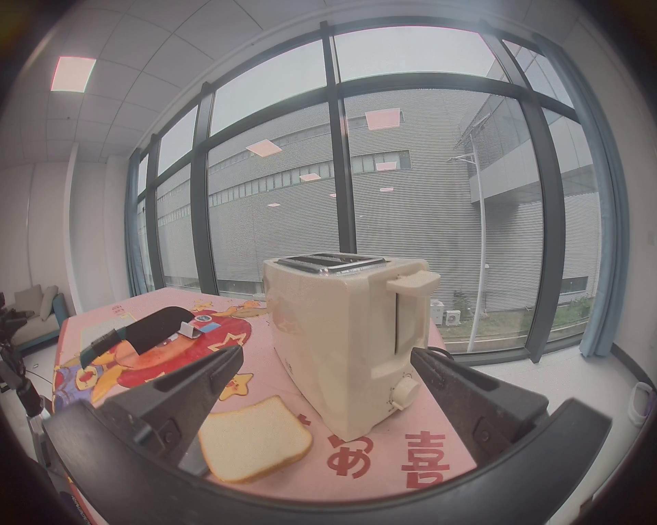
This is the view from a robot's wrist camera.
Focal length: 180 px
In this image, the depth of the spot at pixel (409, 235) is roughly 101 centimetres.
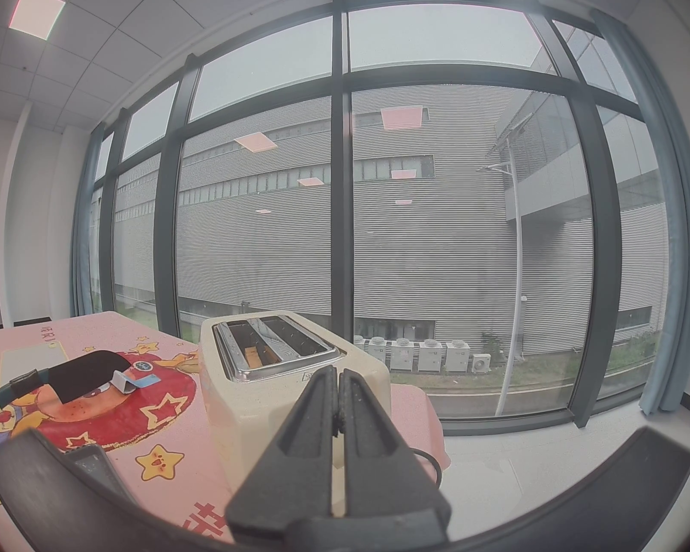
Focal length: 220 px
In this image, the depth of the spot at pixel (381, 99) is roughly 100 centimetres.
